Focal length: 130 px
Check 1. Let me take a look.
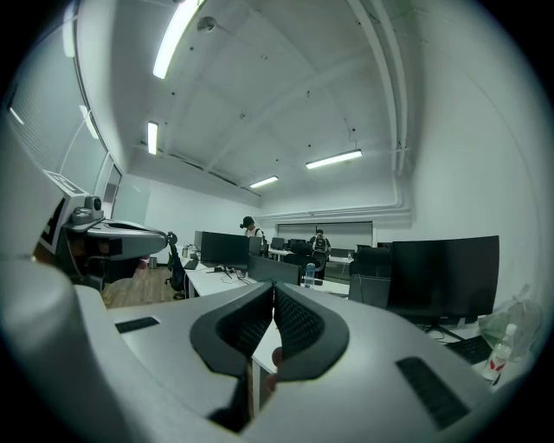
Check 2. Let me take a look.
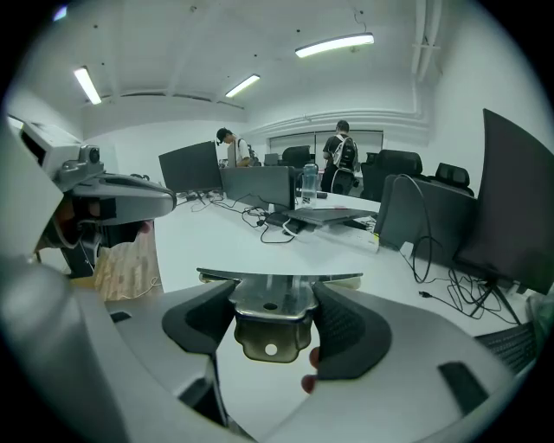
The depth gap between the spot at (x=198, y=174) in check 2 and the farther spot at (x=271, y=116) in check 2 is 262 cm.
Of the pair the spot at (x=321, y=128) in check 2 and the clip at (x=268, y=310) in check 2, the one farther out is the spot at (x=321, y=128) in check 2.
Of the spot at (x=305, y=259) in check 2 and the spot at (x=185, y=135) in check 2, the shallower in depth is the spot at (x=305, y=259) in check 2.
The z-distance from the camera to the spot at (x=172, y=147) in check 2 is 282 cm.
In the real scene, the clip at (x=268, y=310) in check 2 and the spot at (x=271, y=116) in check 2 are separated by 479 cm, point to point.
